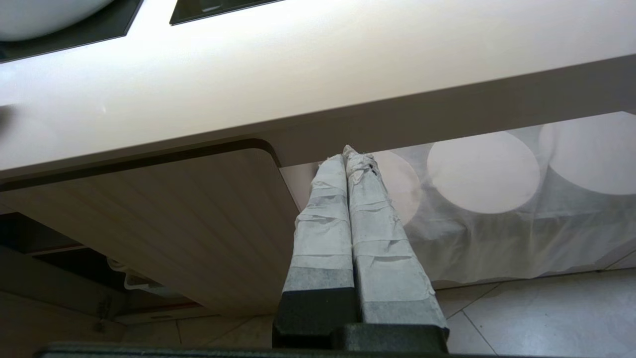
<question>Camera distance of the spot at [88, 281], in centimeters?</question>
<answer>102.8 cm</answer>
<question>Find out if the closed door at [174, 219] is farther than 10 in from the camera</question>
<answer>yes</answer>
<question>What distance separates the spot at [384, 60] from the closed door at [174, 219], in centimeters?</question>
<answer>40.5 cm</answer>
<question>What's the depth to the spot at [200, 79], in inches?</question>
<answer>16.9 in</answer>
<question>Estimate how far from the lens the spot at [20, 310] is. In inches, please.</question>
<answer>32.5 in</answer>
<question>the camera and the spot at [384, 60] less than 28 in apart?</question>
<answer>yes</answer>
